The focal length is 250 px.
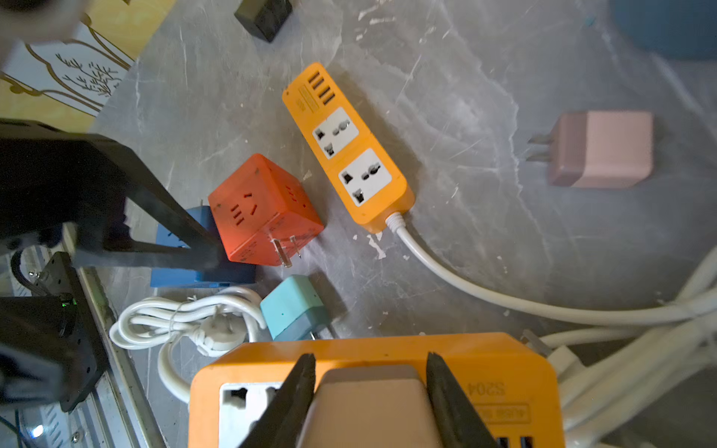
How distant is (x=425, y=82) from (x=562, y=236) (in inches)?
6.37

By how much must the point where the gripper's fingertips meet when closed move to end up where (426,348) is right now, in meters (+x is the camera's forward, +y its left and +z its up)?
(0.007, -0.025, 0.004)

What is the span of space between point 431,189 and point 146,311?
0.287m

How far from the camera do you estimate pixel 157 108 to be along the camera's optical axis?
0.368 metres

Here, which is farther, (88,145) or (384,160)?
(384,160)

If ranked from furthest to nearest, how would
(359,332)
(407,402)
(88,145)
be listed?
(359,332) → (88,145) → (407,402)

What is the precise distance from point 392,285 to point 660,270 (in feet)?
0.542

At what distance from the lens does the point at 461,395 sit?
0.072m

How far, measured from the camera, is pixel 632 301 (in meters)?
0.153

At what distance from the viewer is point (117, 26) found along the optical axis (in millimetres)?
408

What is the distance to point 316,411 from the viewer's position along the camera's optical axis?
72 millimetres

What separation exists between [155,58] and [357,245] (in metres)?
0.458

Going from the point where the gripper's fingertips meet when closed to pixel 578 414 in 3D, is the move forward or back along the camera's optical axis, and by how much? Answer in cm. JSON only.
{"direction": "forward", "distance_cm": 3.1}

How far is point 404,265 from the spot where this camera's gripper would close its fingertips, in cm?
11.4

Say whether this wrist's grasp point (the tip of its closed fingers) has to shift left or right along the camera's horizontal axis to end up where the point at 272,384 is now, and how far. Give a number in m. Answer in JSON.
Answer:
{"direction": "left", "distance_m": 0.038}

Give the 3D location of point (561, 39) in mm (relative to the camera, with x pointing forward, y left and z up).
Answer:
(198, -155, 137)

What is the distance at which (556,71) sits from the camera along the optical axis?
194 mm

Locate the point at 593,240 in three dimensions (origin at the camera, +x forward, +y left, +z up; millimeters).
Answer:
(165, -150, -10)

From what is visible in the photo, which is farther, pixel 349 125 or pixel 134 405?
pixel 134 405

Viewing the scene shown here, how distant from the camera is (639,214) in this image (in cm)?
16.0

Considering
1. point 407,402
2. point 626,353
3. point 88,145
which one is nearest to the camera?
point 407,402

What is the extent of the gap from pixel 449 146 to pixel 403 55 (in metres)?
0.103

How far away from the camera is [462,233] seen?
19.3 cm

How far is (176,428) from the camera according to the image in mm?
248

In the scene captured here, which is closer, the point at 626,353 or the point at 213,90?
the point at 626,353

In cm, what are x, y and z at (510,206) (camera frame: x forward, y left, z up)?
(18.6, -10.7, 1.3)

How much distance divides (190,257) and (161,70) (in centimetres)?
41.2
